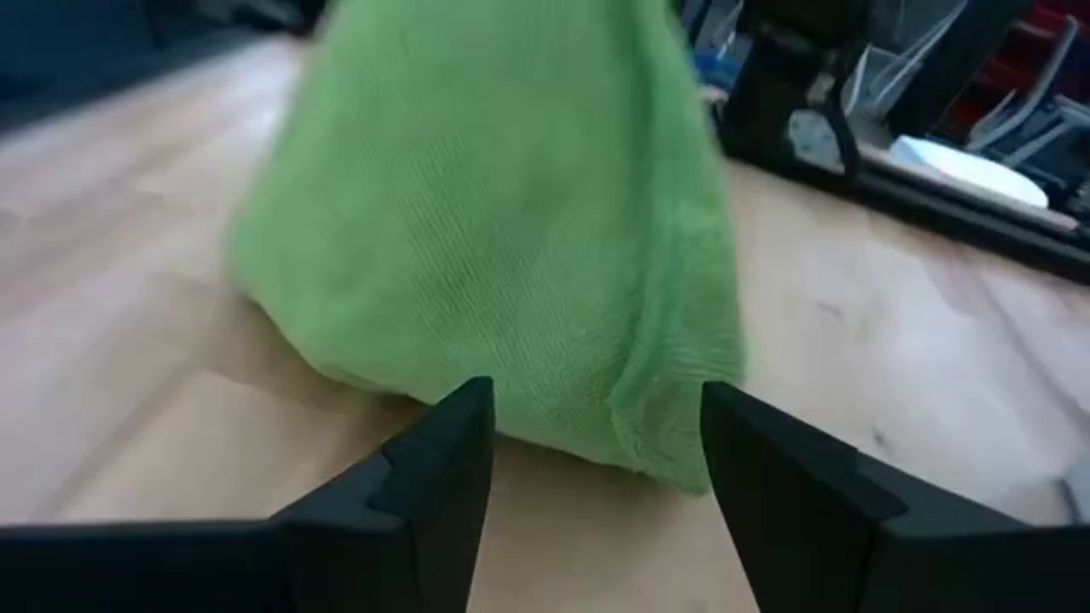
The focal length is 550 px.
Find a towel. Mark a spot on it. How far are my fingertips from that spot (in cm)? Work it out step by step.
Where the fingertips would meet: at (600, 402), depth: about 10.9 cm
Towel: at (494, 222), depth: about 14.9 cm
Forward = object depth - fingertip depth = 14.9 - 10.9 = 4.0 cm
Right of the fingertips: about -2.4 cm
Down from the fingertips: about -4.2 cm
Distance = sqrt(forward^2 + right^2 + down^2) = sqrt(4.0^2 + (-2.4)^2 + (-4.2)^2) = 6.3 cm
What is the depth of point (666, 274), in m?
0.136
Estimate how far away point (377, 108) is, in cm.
14.9
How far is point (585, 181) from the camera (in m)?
0.146
